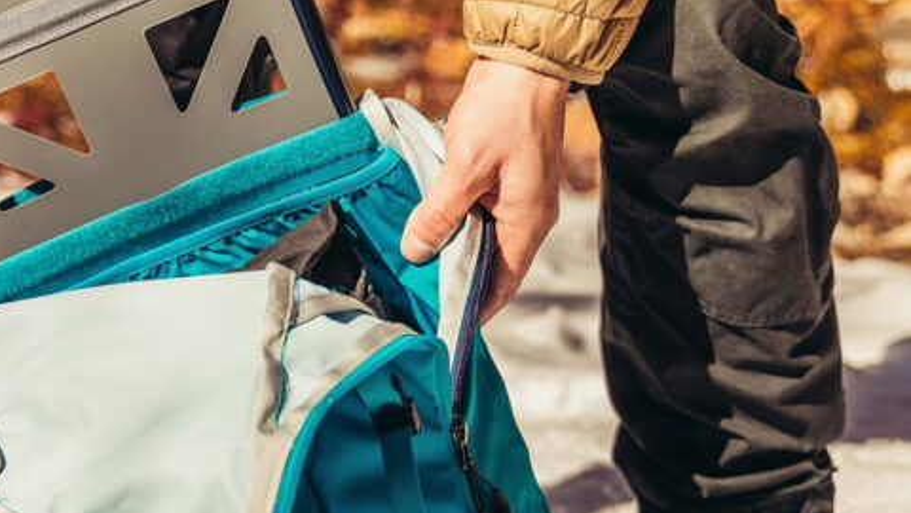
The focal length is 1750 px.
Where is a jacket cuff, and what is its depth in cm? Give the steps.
Pixel: (534, 61)
Endpoints: (467, 42), (602, 80)
Size in the image = √((602 − 467)² + (80 − 42)²) = 140 px
Real size ≈ 10.1 cm
Distance = focal length × real size / size in the image = 1750 × 10.1 / 140 = 126.2 cm
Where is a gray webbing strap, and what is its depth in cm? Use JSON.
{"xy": [86, 0], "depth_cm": 124.5}
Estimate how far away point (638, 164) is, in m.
1.468
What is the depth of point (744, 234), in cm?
144.6
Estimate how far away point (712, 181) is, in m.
1.441
